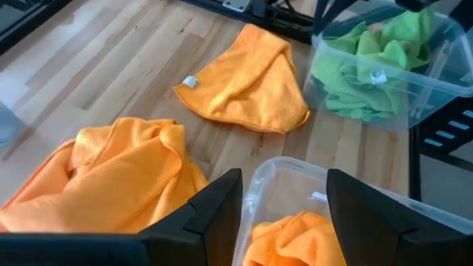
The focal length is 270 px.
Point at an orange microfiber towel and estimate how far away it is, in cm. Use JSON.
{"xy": [119, 176], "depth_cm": 32.9}
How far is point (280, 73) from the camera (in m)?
0.49
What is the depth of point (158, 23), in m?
0.55
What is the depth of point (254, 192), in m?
0.24
